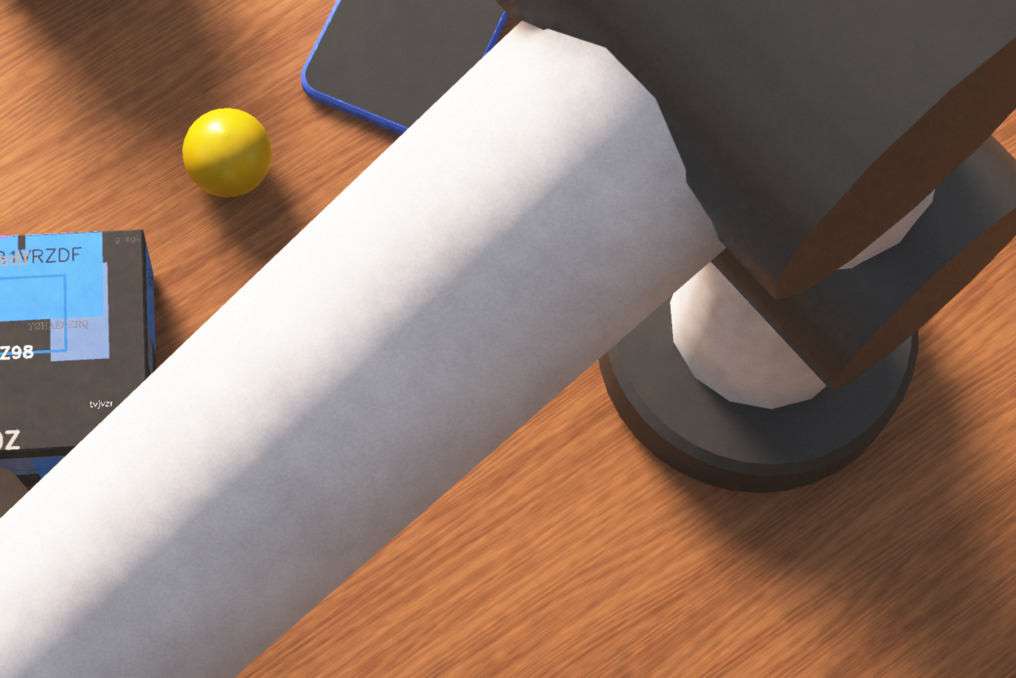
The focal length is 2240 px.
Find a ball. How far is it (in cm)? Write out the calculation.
Location: (227, 152)
Edge pixels: (195, 121), (258, 183)
Span in the image = sqrt((258 - 195)^2 + (183 - 121)^2) = 88 px
Physical span: about 3.9 cm
Depth = focal length * physical span / span in the image = 2240 * 3.9 / 88 = 99.3 cm
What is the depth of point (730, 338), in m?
0.91
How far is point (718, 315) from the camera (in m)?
0.90
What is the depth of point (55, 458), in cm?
93.2
